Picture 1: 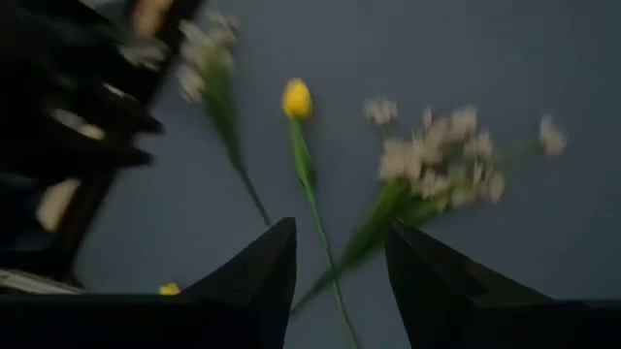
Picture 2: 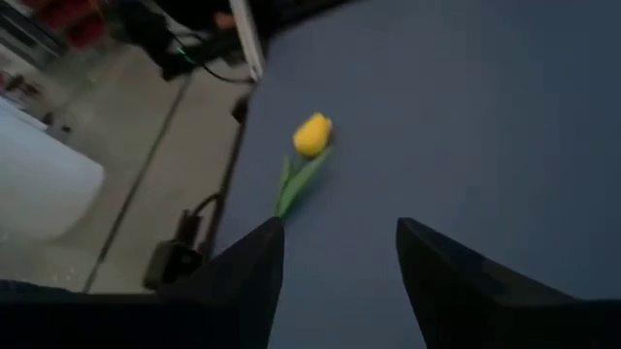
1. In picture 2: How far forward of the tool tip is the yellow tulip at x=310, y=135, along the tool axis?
around 0.230 m
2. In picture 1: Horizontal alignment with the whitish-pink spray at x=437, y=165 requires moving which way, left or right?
right
